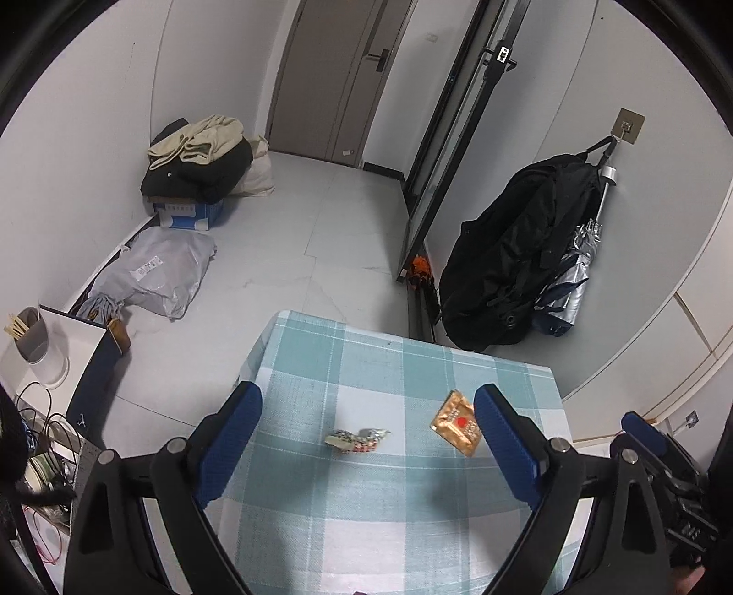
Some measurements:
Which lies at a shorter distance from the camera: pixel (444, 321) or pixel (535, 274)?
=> pixel (535, 274)
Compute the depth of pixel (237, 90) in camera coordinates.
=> 1.029 metres
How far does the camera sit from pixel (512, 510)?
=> 0.198 metres
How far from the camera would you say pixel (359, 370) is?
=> 0.271 metres
